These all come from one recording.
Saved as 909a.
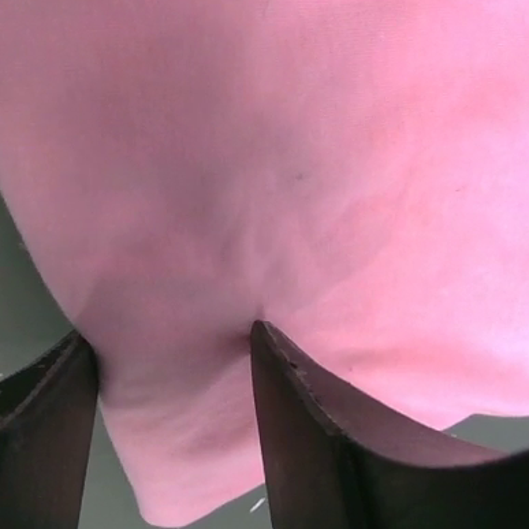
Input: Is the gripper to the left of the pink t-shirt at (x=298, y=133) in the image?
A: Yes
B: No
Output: A
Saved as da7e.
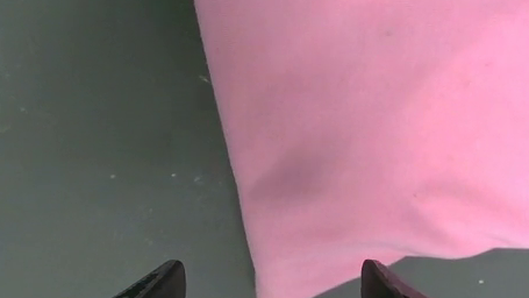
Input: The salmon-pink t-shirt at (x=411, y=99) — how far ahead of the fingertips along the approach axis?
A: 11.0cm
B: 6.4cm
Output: B
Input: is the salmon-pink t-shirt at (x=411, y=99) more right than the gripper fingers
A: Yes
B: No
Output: A
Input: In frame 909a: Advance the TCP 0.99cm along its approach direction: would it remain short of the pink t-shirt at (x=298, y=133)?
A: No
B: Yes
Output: B
